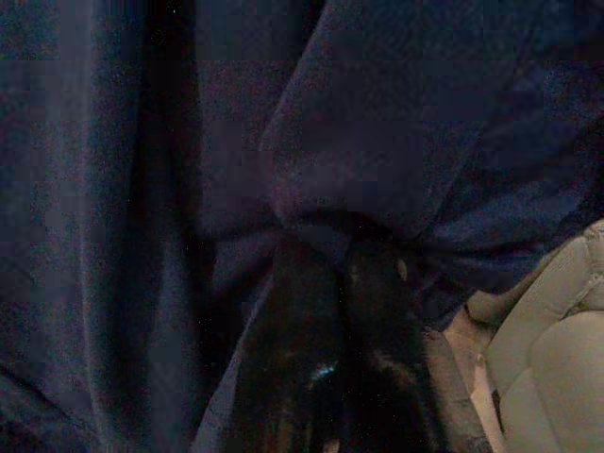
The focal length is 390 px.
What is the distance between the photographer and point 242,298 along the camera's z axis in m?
0.107

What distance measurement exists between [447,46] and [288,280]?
0.047 m

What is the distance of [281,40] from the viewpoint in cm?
7.3

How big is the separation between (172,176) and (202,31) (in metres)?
0.035

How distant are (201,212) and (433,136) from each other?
0.060 meters

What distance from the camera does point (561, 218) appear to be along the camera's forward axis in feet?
0.256

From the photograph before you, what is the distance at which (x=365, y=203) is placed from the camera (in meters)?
0.075

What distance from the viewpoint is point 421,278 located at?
0.288ft

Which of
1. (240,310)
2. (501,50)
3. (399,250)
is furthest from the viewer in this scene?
(240,310)

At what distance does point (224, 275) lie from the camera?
105mm

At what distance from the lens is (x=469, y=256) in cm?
8.2

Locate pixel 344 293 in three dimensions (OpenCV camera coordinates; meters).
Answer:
(0.007, 0.012, 0.069)

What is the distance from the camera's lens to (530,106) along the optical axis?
0.219 feet

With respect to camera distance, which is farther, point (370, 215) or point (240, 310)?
point (240, 310)

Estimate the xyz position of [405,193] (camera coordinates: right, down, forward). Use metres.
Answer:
(0.020, -0.006, 0.075)

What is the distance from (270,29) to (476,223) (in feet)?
0.185

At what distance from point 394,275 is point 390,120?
28mm

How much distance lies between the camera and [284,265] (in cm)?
7.1

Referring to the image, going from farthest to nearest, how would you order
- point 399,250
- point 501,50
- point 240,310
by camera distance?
point 240,310
point 399,250
point 501,50

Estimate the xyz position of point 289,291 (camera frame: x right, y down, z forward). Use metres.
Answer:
(-0.003, 0.011, 0.066)

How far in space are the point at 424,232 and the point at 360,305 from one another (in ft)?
0.081

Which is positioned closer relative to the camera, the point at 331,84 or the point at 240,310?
the point at 331,84
